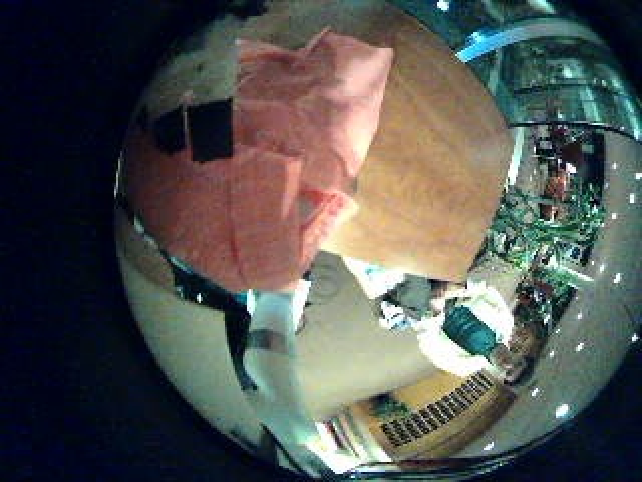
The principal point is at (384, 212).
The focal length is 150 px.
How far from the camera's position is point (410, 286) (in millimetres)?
653

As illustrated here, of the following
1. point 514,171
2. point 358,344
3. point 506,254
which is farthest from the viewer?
point 358,344

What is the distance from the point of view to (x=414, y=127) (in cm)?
27.8

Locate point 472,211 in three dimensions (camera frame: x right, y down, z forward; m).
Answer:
(0.259, -0.001, 0.408)

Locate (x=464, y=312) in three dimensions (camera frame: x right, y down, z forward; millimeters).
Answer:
(446, 562, 684)

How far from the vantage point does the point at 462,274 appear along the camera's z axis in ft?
1.519

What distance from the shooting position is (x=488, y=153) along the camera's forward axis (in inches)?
15.45

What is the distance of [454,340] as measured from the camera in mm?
617

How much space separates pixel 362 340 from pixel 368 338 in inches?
2.77

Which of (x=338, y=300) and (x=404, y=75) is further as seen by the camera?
(x=338, y=300)

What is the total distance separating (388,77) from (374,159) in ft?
0.569

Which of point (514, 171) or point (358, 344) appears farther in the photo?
point (358, 344)

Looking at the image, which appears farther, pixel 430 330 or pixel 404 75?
pixel 430 330

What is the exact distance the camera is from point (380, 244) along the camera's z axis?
0.998 feet

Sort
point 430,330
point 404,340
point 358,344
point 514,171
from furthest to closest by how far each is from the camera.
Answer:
point 404,340, point 358,344, point 514,171, point 430,330

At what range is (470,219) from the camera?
412 millimetres

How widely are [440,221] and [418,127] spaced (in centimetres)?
22.4

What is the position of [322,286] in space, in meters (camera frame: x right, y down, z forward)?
(-0.484, 0.569, 1.033)

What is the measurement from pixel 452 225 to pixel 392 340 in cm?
192.1

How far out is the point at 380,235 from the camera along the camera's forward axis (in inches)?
11.81

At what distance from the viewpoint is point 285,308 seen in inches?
9.79

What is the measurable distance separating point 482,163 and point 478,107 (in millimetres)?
173

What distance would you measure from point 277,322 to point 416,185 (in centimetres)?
39.1
